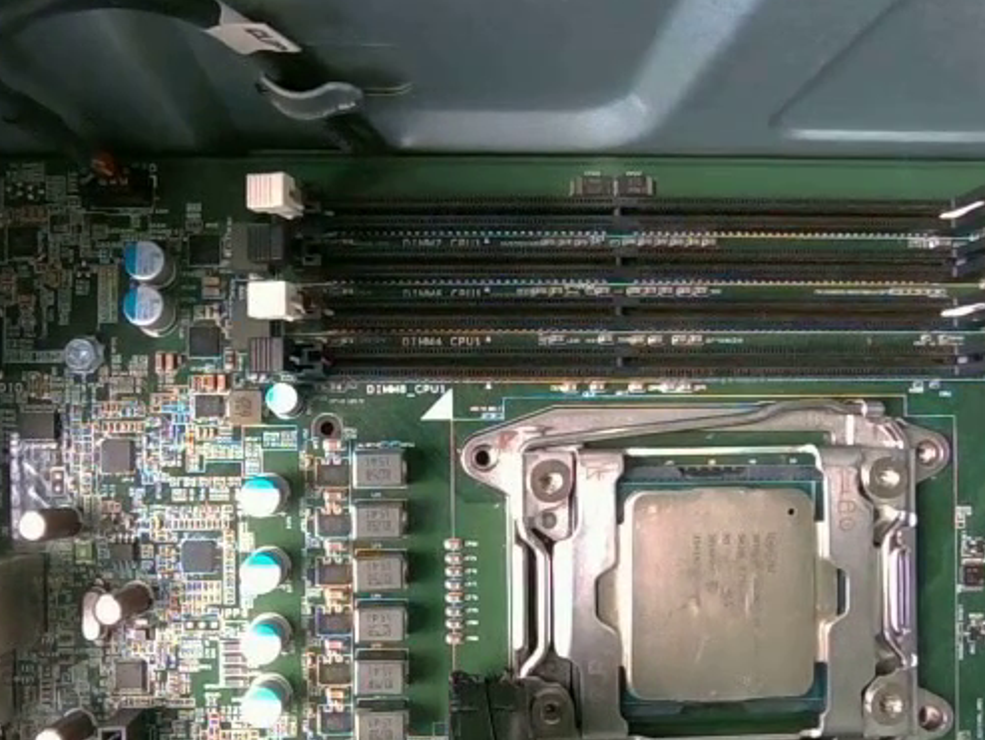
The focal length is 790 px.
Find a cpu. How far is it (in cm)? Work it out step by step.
Location: (718, 597)
Endpoints: (714, 487), (714, 701)
Size in pixels = 701 - 487 = 214 px
True size ≈ 4.3 cm
Distance = focal length * true size / size in pixels = 790 * 4.3 / 214 = 15.9 cm
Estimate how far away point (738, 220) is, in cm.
16.6
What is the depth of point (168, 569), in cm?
16.5
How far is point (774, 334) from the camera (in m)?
0.167
